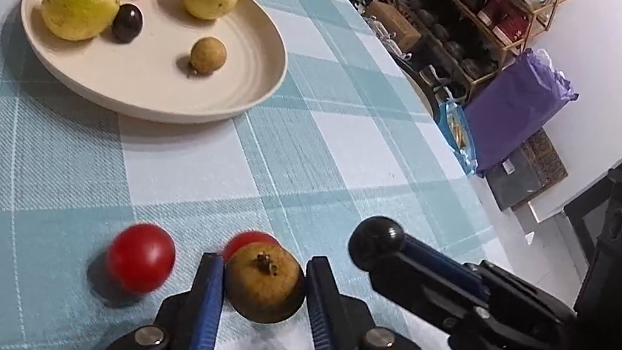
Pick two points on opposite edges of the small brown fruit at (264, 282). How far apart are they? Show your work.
True size: about 2.8 cm
Edges: (264, 243), (264, 323)
Size in the image = 323 - 243 = 80 px
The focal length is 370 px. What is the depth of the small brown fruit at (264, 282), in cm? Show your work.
Distance from the camera = focal length * true size / size in the image = 370 * 2.8 / 80 = 12.9 cm
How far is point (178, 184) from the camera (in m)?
0.212
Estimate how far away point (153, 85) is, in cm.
24.1
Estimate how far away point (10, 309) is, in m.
0.129
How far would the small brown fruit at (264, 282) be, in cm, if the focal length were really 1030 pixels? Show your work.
Distance from the camera = focal length * true size / size in the image = 1030 * 2.8 / 80 = 36.0 cm
